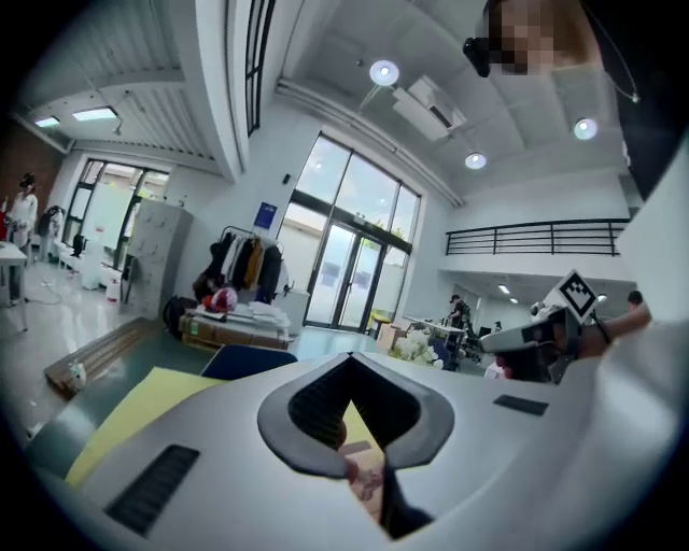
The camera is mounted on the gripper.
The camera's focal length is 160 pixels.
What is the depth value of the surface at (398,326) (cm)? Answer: 348.5 centimeters
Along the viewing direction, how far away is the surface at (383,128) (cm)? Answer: 332.3 centimeters
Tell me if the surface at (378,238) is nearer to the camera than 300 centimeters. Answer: no
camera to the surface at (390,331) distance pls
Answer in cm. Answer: 330.3 centimeters
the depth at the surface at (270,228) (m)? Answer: 2.734 meters
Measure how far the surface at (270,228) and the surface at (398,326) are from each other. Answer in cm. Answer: 333.4 centimeters
